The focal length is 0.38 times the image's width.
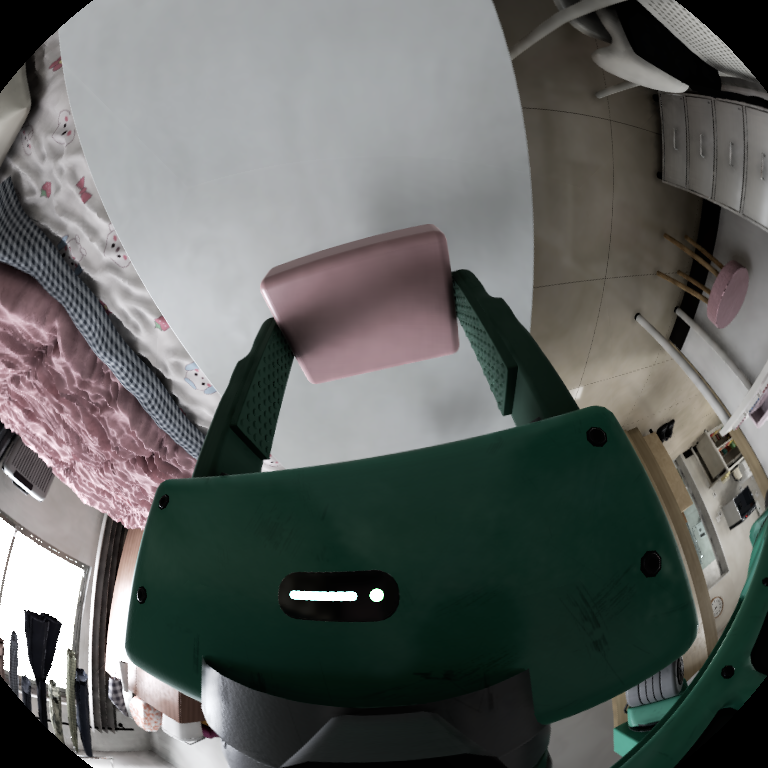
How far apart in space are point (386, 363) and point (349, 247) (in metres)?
0.061

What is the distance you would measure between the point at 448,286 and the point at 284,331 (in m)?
0.078

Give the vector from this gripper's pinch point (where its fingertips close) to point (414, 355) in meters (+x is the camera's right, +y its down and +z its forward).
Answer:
(0.024, 0.024, 0.004)

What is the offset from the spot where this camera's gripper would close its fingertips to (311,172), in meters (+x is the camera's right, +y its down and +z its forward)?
(-0.036, -0.092, 0.002)

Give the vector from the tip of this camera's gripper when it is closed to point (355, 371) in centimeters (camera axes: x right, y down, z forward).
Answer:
(-0.6, 3.2, 0.9)

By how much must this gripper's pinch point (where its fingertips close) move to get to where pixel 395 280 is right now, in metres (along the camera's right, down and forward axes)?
(0.013, -0.005, -0.025)

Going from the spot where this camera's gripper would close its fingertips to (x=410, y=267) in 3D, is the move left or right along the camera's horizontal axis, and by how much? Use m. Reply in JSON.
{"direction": "right", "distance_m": 0.019}

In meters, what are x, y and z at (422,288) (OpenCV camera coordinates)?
(0.016, -0.041, 0.119)

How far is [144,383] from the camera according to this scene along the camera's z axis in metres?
0.550

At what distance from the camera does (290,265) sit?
0.382 ft

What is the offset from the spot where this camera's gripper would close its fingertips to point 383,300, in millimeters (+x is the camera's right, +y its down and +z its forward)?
(8, 2, -19)

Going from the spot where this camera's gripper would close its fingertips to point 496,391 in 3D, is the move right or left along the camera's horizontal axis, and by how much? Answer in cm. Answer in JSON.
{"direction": "right", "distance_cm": 4.6}

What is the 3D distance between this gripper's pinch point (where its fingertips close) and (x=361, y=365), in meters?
0.030

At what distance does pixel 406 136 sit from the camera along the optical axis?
0.426 feet

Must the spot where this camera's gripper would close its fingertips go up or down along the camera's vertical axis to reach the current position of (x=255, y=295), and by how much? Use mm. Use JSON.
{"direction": "up", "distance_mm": 29}

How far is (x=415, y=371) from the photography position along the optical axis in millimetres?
262

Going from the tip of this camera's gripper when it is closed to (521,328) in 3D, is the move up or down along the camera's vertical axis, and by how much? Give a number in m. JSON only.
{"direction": "down", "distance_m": 0.020}

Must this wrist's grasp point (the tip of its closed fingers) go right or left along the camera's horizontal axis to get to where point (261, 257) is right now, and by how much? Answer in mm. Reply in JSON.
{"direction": "left", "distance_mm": 78}

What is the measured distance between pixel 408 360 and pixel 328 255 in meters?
0.065

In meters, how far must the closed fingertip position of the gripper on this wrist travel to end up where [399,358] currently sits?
0.030
